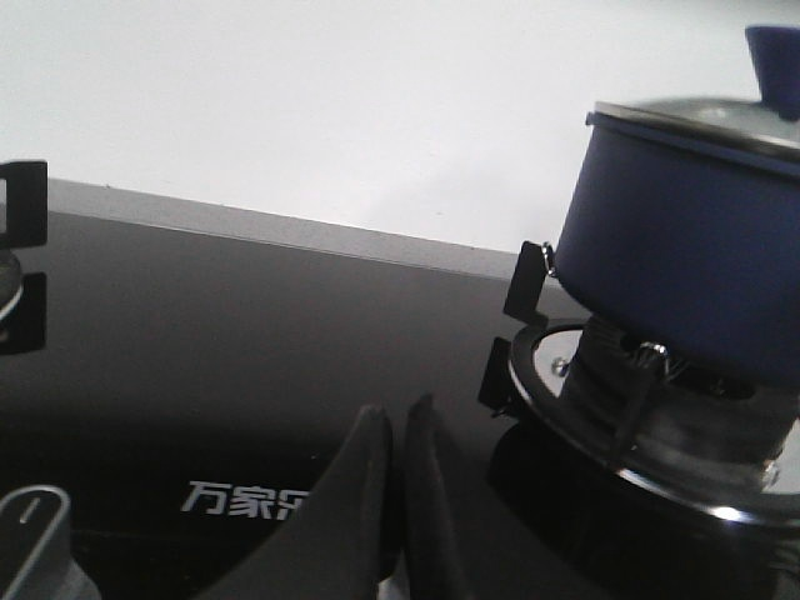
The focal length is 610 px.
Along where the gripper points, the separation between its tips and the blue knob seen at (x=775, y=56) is 0.185m.
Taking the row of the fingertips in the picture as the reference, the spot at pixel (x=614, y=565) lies below it.
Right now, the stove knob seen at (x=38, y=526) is 0.087m from the gripper tips.
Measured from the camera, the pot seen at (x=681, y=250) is 0.245m away.
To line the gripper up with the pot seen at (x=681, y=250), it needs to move 0.113m to the right.
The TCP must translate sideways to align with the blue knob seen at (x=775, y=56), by 0.165m to the right.
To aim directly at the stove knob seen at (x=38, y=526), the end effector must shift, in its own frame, down.
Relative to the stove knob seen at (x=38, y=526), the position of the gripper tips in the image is higher.
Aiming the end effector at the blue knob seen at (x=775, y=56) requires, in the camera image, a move up.
